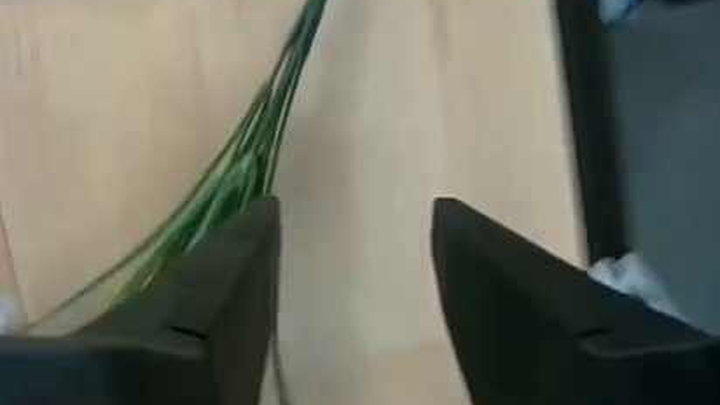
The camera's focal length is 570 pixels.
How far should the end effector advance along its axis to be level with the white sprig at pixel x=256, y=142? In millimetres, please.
95
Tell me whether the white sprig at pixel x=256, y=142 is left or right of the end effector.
left
